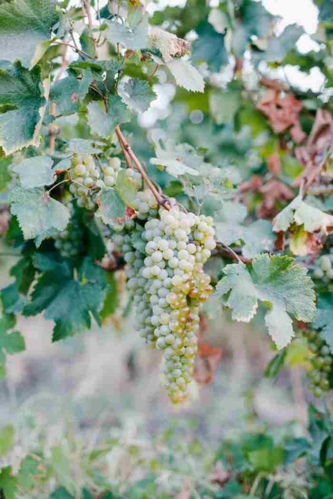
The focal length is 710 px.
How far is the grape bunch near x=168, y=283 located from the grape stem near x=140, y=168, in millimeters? approximately 130 mm
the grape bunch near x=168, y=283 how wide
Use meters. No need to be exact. approximately 0.09 m
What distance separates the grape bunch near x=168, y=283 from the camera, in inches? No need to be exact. approximately 29 in
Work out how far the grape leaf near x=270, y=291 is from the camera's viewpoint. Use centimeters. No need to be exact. approximately 75 cm
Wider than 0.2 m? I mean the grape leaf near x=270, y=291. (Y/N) N
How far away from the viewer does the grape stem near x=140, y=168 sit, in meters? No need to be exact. approximately 0.77 m
